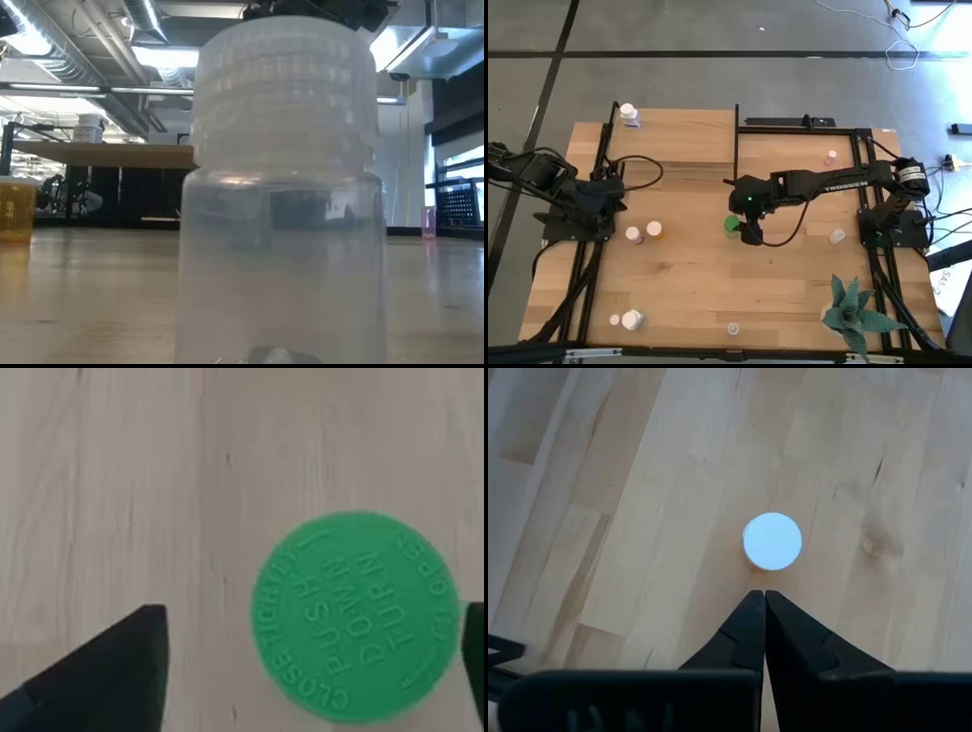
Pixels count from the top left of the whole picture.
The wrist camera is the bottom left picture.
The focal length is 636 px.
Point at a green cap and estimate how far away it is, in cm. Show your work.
Location: (355, 617)
Edges: (319, 517), (393, 716)
Size in the image = sqrt((393 - 319)^2 + (716 - 517)^2) = 212 px
Physical size ≈ 4.3 cm
Distance = focal length * physical size / size in the image = 636 * 4.3 / 212 = 12.9 cm
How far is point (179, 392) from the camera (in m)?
0.253
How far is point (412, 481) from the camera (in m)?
0.231
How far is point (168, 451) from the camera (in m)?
0.248
